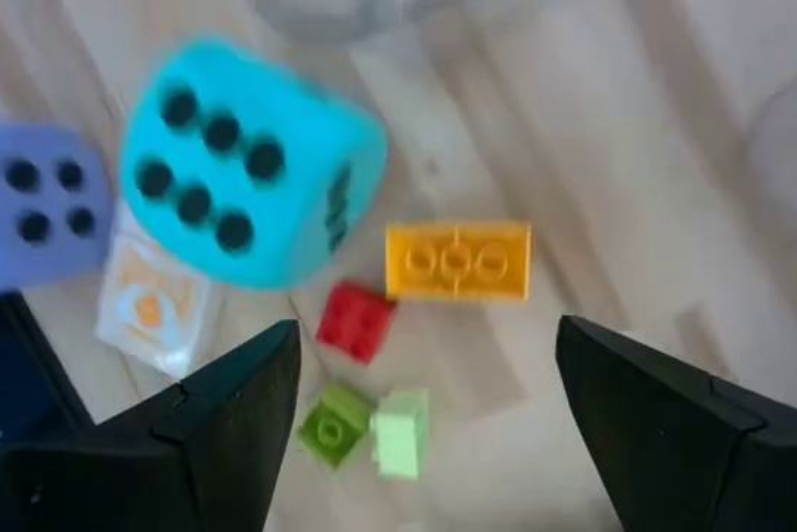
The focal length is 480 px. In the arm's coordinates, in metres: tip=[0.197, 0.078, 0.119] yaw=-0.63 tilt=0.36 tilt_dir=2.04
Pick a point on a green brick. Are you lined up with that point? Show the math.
Green brick: pixel (335, 426)
Going straight down, the gripper lands at: (496, 262)
Gap right in the image: about -0.078 m
Gap up in the image: about -0.092 m
Image right, in the arm's axes = (cos(yaw), sin(yaw)) = (cos(-0.63), sin(-0.63)) = (0.808, -0.589)
Image up, in the arm's axes = (-sin(yaw), cos(yaw)) = (0.589, 0.808)
Move = gap right * image right + gap up * image up = -0.078 * (0.808, -0.589) + (-0.092) * (0.589, 0.808) = (-0.117, -0.028) m
New position = tip + move = (0.197, 0.078) + (-0.117, -0.028) = (0.080, 0.050) m
Distance to move = sqrt((-0.117)^2 + (-0.028)^2) = 0.120 m
Lined up (within 0.02 m)? 0.120 >= 0.02, so no
